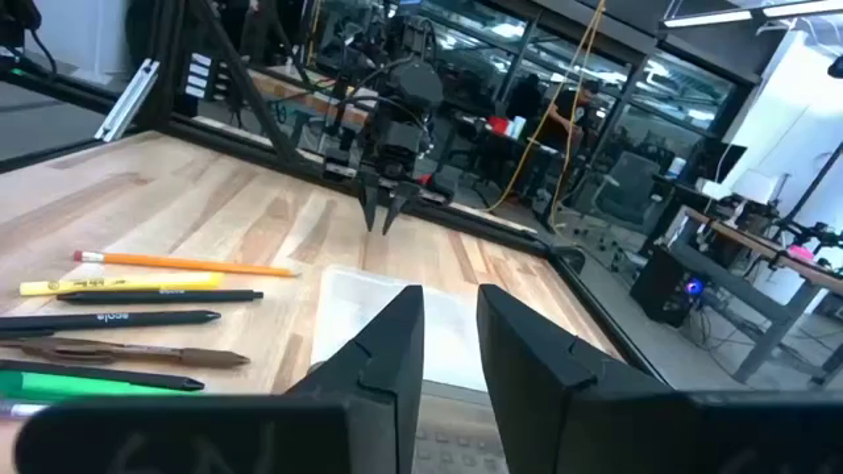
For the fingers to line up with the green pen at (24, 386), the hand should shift twenty-three centimetres left.
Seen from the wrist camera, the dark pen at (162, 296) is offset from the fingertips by twenty-one centimetres left.
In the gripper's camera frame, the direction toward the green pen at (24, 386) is down.
